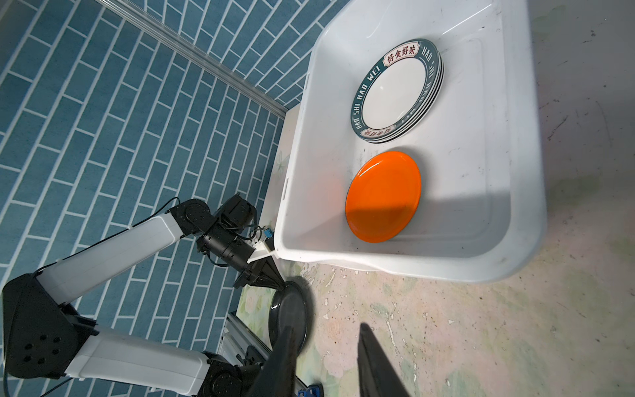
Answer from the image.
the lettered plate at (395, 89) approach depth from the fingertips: 40.8 centimeters.
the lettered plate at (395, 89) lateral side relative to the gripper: Right.
